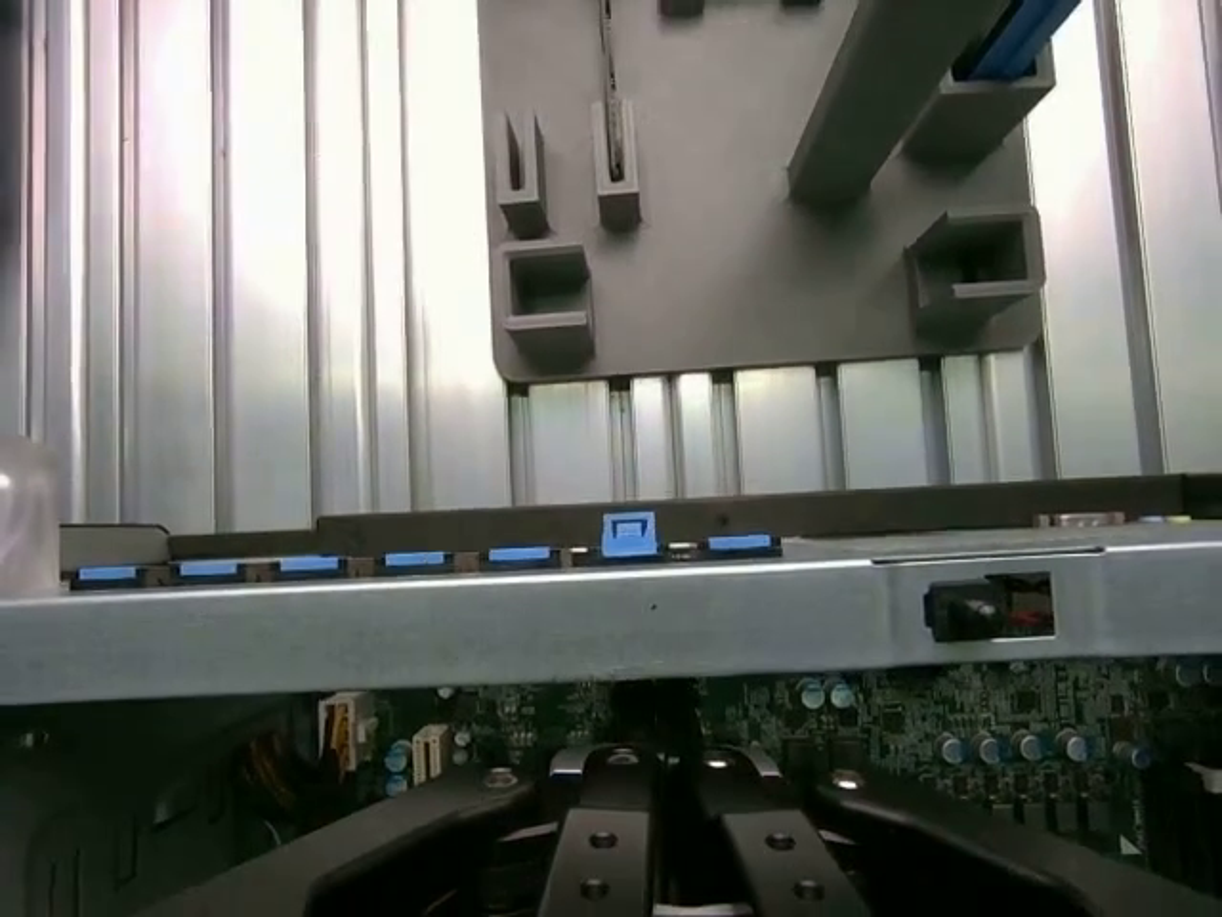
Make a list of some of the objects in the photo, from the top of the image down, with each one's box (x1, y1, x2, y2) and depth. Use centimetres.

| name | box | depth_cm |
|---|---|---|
| blue plastic clip | [601, 512, 659, 558] | 15.4 |
| blue plastic clip | [706, 535, 773, 552] | 14.1 |
| blue plastic clip | [279, 556, 340, 573] | 14.4 |
| blue plastic clip | [178, 562, 239, 579] | 14.7 |
| green circuit board | [378, 661, 1222, 854] | 25.5 |

